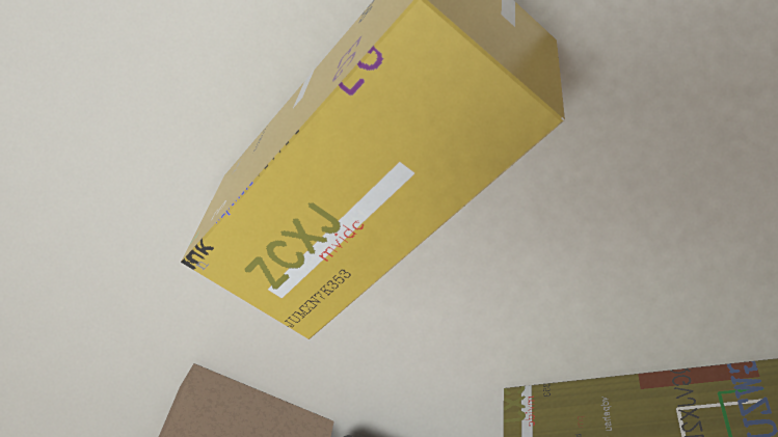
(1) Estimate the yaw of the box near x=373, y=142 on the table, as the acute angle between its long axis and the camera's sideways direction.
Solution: 51°
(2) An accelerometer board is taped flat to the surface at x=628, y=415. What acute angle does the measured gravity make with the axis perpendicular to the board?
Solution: 90°
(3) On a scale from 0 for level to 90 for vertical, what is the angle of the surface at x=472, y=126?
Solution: 0°
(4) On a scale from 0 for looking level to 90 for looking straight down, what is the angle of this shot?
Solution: 51°
